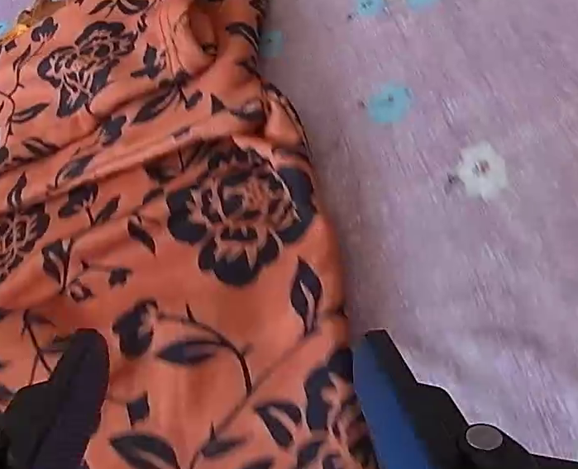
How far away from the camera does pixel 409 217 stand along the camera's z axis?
20.0 cm

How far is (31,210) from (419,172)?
0.22 m

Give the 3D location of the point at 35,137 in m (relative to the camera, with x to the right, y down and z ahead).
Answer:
(-0.157, -0.060, 0.285)

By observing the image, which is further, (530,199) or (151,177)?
(151,177)

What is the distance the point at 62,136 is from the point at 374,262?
7.89 inches

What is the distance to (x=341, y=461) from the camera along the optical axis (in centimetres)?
15.4

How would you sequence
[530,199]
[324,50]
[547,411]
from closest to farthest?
1. [547,411]
2. [530,199]
3. [324,50]

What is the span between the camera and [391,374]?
97 millimetres

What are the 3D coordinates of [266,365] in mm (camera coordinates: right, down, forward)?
(-8, 48, 183)

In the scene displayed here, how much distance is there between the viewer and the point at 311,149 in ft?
0.76

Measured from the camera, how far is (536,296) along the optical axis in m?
0.17

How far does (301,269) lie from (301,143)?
0.192ft

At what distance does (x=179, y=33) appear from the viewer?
0.821 ft

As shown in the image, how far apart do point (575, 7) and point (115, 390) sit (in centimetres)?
28.0

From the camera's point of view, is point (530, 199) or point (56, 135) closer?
point (530, 199)

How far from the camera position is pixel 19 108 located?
29.9 centimetres

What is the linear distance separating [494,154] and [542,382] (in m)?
0.09

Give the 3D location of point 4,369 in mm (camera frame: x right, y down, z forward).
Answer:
(-130, 66, 204)

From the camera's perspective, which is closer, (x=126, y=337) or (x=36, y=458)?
(x=36, y=458)

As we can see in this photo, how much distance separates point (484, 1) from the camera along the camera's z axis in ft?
0.75

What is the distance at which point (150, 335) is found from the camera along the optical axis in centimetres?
20.5

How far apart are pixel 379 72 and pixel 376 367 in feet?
0.57

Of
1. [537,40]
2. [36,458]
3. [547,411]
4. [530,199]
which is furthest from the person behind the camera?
[537,40]
